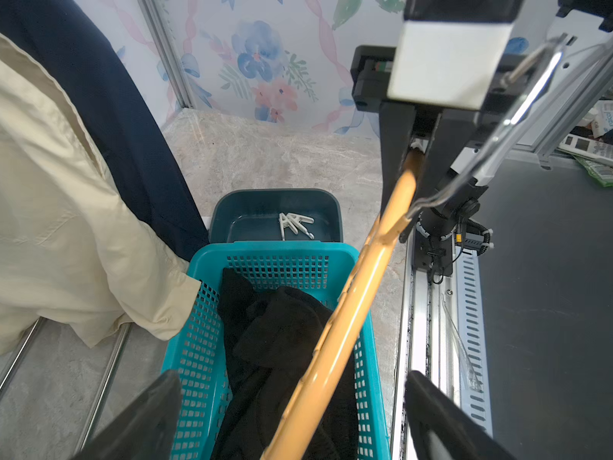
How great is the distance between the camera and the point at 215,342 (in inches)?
15.83

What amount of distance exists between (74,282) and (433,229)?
1.856 ft

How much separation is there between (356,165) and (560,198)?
45.3 centimetres

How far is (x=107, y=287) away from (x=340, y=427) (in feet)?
1.087

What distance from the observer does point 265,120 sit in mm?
766

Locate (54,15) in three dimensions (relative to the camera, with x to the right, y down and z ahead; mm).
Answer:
(-179, -143, 178)

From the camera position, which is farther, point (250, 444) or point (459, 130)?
point (250, 444)

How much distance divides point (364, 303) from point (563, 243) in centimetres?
62.6

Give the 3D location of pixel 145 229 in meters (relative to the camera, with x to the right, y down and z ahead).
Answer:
(-0.166, 0.000, 0.258)

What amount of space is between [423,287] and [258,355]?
33.1 cm

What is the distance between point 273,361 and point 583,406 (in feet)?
1.487

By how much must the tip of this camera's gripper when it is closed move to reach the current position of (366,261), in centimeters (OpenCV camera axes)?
(3.6, -3.6, 4.7)

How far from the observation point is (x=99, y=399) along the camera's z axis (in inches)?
14.70

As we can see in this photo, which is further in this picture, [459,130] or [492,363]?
[492,363]

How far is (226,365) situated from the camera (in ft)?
1.251

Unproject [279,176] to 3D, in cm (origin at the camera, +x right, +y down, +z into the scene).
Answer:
(-6.9, -12.3, 64.0)

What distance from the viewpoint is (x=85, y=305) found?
13.04 inches

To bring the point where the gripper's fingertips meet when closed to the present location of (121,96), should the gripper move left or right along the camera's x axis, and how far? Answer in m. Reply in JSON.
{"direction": "left", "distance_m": 0.157}

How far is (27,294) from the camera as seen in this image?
31.2 cm

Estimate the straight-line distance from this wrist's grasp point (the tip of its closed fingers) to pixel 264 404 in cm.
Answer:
25.0

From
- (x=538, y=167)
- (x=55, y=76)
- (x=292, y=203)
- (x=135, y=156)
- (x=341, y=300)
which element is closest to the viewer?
(x=341, y=300)

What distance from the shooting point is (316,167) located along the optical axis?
2.153 feet

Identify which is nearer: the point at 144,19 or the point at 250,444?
the point at 250,444

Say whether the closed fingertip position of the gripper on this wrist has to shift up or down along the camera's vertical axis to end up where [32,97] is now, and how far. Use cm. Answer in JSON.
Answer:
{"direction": "up", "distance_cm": 13.0}

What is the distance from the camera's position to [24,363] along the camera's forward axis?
0.401 meters

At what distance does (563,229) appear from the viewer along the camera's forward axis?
552 mm

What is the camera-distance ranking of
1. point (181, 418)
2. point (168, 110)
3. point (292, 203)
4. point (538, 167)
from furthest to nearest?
point (168, 110), point (538, 167), point (292, 203), point (181, 418)
